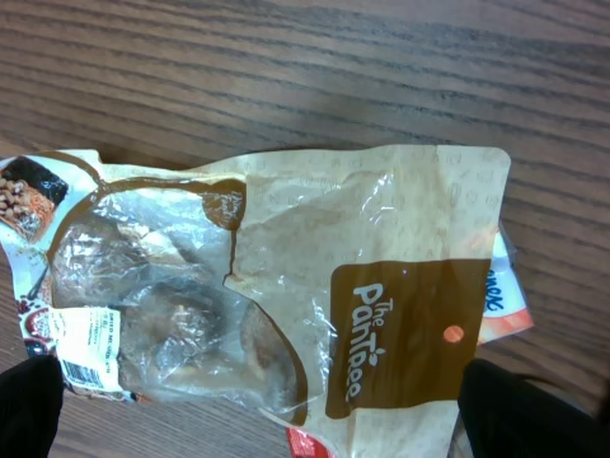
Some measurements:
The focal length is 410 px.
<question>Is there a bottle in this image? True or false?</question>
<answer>False.</answer>
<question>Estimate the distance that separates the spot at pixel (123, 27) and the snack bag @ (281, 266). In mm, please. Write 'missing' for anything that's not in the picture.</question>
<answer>133</answer>
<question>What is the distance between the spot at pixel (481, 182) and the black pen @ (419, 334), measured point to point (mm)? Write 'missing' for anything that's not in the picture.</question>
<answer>missing</answer>
